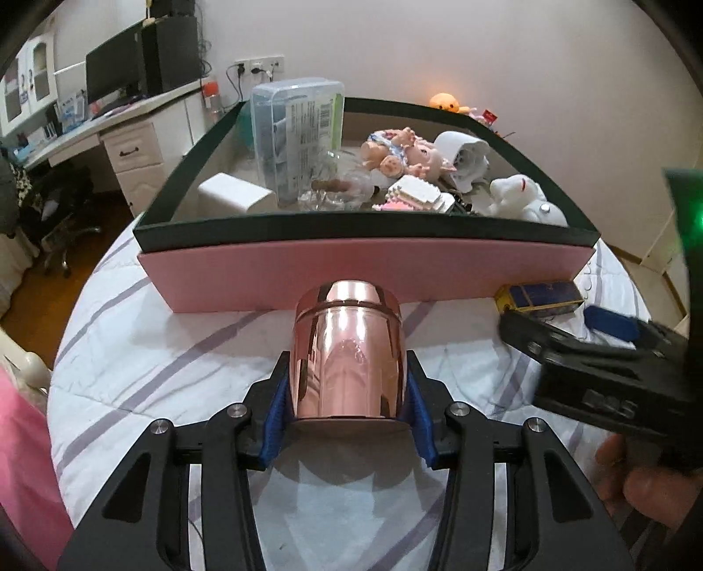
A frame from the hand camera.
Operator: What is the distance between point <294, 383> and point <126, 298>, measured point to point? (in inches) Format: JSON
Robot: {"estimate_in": 5.1}
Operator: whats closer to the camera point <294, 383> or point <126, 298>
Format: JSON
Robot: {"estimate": "point <294, 383>"}
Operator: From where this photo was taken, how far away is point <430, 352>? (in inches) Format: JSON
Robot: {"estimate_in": 5.1}
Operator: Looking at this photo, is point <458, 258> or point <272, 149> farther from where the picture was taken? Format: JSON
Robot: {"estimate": "point <272, 149>"}
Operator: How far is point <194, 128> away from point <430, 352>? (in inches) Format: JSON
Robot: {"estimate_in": 51.7}
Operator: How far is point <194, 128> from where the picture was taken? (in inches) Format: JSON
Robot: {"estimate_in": 36.3}
